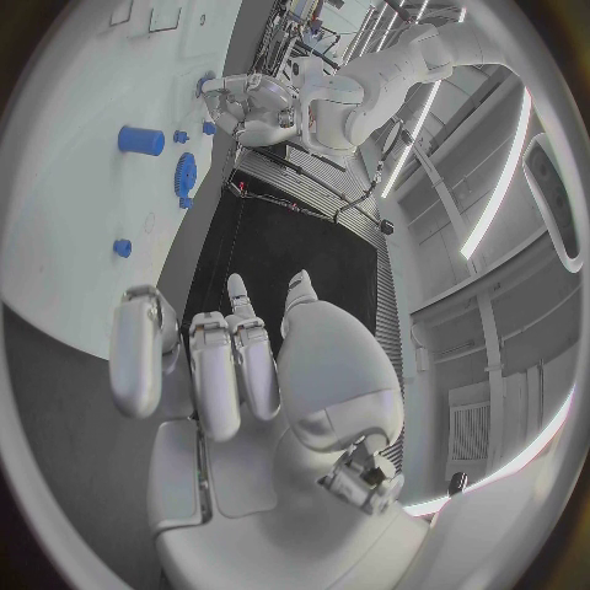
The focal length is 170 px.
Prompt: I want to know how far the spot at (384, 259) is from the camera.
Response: About 165.7 cm

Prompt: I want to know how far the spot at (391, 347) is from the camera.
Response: About 137.4 cm

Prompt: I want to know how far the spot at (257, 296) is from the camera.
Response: About 89.1 cm

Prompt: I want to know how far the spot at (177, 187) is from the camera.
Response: About 20.1 cm

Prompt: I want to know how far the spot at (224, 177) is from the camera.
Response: About 55.9 cm

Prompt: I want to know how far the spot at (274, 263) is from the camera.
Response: About 96.1 cm

